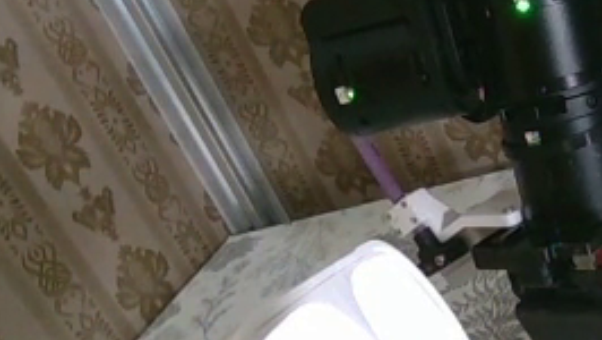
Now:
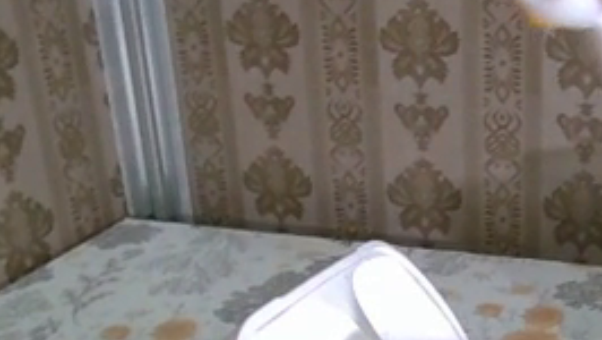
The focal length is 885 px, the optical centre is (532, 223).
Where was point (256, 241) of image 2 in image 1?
[344, 218]
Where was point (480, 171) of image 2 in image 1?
hidden
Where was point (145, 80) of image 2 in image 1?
[199, 109]
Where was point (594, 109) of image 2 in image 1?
out of view
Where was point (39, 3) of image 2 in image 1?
[80, 74]
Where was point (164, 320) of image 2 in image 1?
hidden
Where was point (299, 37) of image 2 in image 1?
hidden
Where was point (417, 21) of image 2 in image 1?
out of view
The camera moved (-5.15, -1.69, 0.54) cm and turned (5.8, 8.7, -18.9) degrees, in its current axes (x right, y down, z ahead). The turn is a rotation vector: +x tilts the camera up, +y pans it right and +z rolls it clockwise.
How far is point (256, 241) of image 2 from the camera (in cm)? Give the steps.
In image 1: (344, 218)
Lens distortion: small
With the camera's turn undone = (344, 218) rotated by (-5.8, -8.7, 18.9) degrees = (197, 222)
Disparity in x = 197 - 256 = -59 px
Pixels from centre = 197 - 532 = -335 px
Depth = (focal length * move right - pixels from centre * move ahead) / disparity = (885 * (-5.15) - (-335) * 0.54) / (-59) = (-4557.75 - (-180.9)) / (-59) = -4376.85 / (-59) = 74.2 cm
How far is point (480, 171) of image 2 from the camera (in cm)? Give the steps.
In image 1: hidden, so can't triangulate
Depth by eye ~ 75.4 cm
